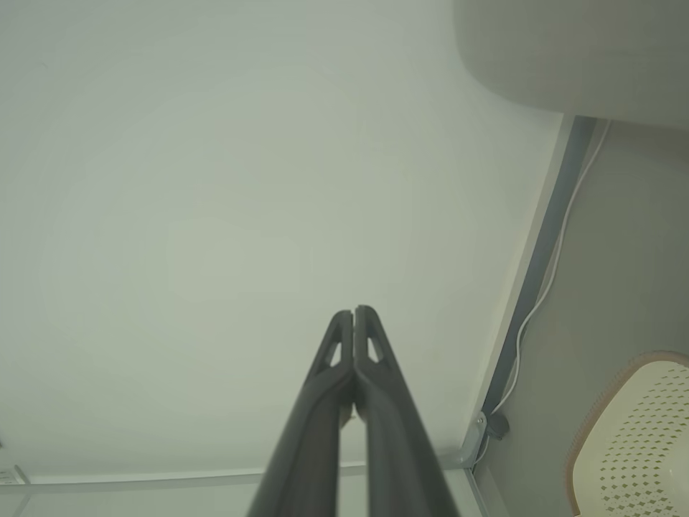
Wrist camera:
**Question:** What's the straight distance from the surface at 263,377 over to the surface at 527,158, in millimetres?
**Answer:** 721

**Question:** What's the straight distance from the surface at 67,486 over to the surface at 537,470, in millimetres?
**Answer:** 1217

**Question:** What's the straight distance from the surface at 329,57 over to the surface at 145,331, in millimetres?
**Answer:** 628

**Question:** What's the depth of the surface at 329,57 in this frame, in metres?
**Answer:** 0.556

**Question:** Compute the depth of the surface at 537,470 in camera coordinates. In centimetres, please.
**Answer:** 75.6

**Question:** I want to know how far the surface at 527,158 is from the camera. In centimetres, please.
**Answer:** 66.0

